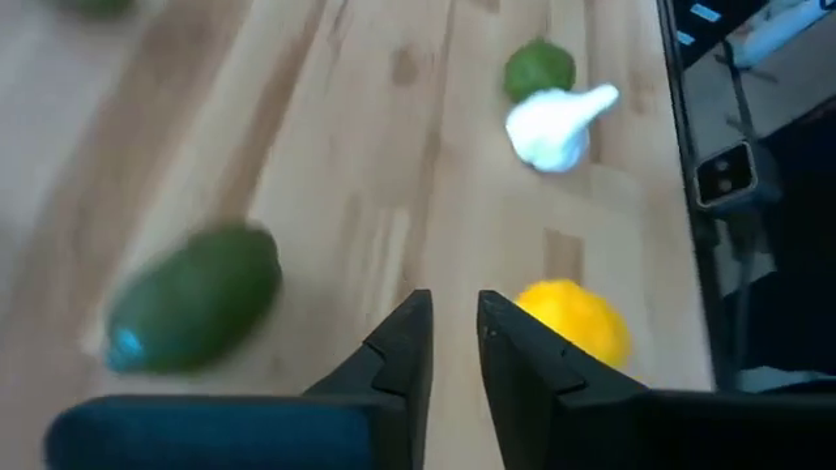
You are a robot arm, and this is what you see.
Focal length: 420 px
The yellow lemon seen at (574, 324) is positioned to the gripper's right.
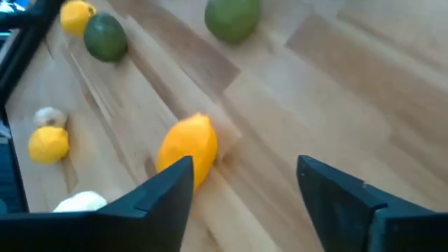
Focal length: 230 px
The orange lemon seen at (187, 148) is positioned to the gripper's left.
